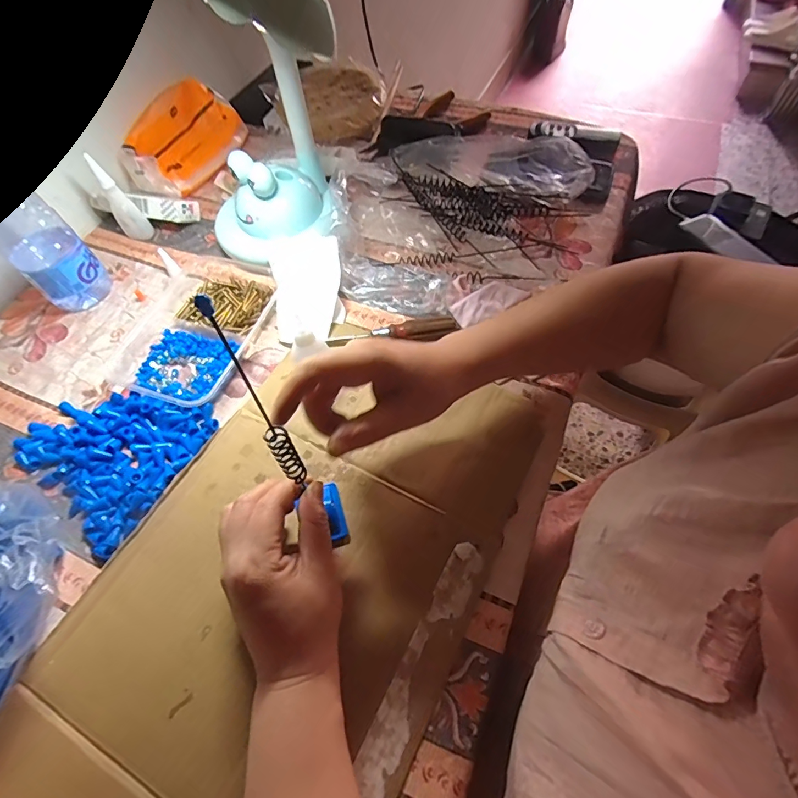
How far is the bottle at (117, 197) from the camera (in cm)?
48.8
